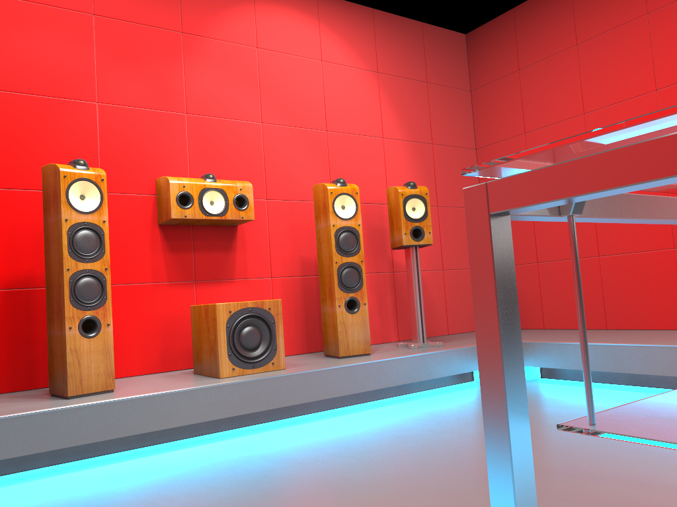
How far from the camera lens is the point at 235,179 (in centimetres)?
363

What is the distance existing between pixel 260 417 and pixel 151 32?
2.28 m

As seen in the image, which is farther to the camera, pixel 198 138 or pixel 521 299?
pixel 521 299

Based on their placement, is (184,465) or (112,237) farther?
(112,237)

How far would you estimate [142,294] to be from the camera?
127 inches

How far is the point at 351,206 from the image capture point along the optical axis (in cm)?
345

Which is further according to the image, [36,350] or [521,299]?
[521,299]

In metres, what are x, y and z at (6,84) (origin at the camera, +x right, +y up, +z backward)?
(-1.68, 0.85, -2.96)

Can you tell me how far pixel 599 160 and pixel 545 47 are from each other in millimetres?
4447

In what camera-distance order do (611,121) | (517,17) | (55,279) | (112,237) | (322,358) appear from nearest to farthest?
(55,279) → (112,237) → (322,358) → (611,121) → (517,17)

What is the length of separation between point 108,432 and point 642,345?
100 inches

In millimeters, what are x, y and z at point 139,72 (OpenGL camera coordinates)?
(-1136, 1038, -3353)

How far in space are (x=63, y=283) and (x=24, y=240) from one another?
2.02ft

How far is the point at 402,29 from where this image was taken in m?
4.57

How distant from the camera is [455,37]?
491cm

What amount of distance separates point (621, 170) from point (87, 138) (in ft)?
10.6

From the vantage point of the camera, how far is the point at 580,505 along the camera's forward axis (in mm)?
1560

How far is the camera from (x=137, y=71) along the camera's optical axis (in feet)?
11.0

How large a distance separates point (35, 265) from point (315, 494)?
1.98 meters

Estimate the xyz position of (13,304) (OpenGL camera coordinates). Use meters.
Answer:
(-1.60, -0.25, -2.88)

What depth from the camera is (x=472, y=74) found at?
493cm

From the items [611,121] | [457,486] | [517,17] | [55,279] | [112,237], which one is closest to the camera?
[457,486]

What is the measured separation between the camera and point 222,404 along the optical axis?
2.60 meters
